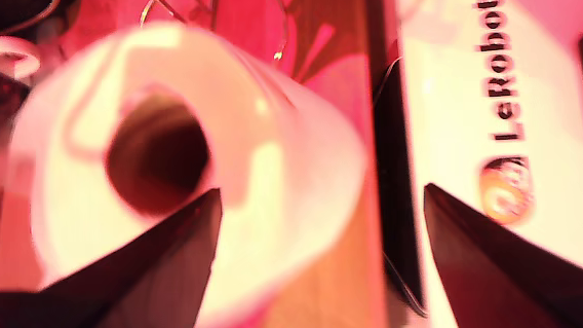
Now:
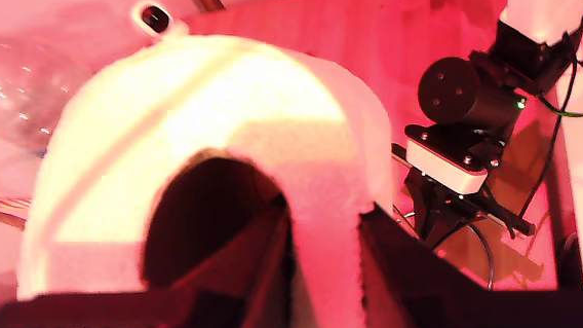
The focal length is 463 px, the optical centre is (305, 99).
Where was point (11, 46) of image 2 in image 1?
out of view
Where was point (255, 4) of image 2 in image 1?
out of view
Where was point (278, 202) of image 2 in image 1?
on the gripper
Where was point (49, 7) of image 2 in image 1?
out of view
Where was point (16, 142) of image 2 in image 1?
out of view
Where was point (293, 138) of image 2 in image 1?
moved
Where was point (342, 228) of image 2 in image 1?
moved
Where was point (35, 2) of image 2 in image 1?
out of view
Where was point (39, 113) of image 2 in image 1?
out of view
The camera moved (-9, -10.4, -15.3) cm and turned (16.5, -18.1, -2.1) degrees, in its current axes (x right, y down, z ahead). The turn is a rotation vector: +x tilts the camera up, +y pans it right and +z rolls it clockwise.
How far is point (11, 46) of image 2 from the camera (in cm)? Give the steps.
Match in image 1: out of view, so can't triangulate
Depth by eye ≈ 64.4 cm
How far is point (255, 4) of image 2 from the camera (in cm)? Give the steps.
Match in image 1: out of view, so can't triangulate
Depth by eye ≈ 92.8 cm
